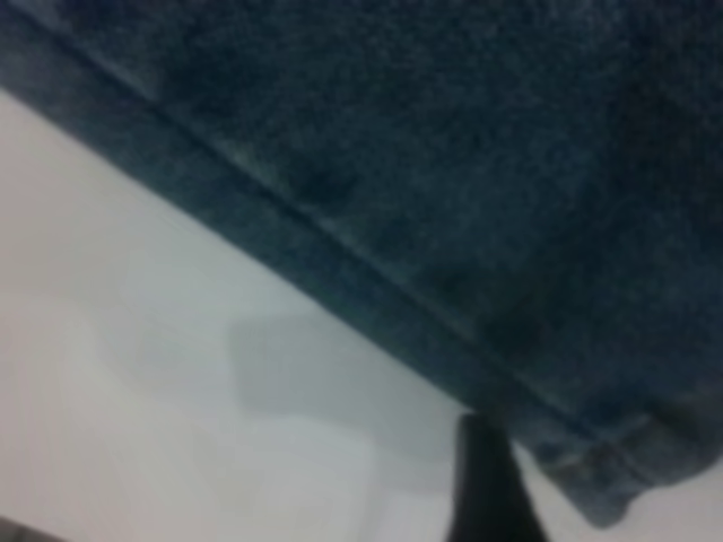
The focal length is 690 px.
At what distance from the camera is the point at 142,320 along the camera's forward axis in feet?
0.390

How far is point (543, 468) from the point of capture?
0.384ft

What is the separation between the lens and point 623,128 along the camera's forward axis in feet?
0.291

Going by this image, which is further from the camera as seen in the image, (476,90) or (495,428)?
(495,428)

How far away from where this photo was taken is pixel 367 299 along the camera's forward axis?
0.330ft

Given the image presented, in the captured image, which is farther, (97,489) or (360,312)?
(97,489)

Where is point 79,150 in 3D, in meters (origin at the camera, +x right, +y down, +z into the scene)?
(-0.041, -0.019, 0.103)

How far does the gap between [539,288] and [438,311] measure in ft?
0.049

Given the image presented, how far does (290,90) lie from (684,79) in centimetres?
4.9

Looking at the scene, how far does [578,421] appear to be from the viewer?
0.111 meters

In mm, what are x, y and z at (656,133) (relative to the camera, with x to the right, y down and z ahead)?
(39, -18, 89)

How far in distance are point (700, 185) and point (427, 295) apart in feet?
0.128

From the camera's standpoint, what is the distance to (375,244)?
0.318ft

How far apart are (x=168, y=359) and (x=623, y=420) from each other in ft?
0.254

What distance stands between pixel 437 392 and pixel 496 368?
0.018m

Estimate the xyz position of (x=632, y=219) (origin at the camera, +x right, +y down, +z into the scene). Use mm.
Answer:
(38, -8, 95)

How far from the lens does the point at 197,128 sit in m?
0.090

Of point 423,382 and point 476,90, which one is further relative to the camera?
point 423,382

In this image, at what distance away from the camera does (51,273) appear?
115mm

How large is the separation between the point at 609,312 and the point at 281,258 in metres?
0.049

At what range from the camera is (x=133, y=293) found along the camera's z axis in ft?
0.381
